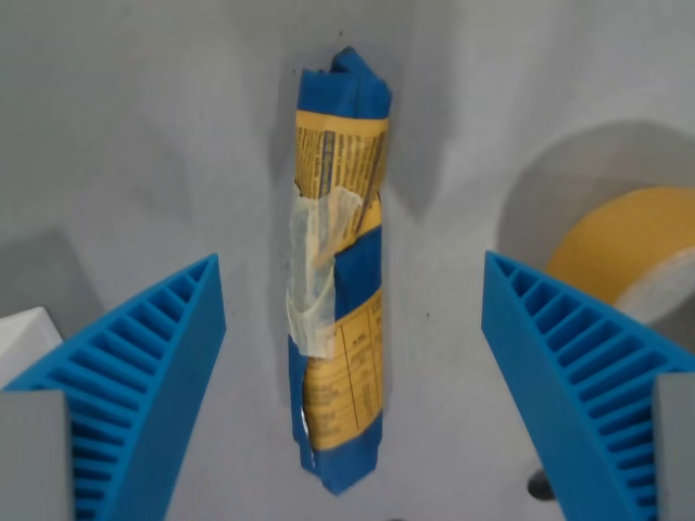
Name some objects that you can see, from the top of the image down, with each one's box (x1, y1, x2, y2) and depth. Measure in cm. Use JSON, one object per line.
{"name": "blue and yellow wrapper", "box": [289, 48, 391, 494], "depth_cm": 19.3}
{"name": "yellow tape roll", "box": [546, 188, 695, 308], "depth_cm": 21.2}
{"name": "small black object", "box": [527, 470, 556, 501], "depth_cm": 28.8}

